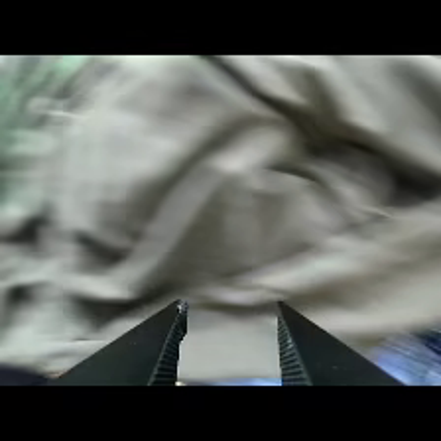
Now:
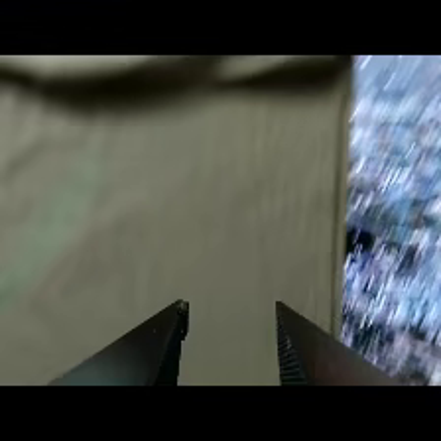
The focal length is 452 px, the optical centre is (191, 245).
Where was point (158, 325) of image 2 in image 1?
on the gripper
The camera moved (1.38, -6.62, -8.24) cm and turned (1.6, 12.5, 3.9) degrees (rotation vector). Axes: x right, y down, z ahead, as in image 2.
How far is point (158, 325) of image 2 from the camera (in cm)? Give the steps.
Match in image 1: it moves with the camera, so can't triangulate
Depth ≈ 13.9 cm
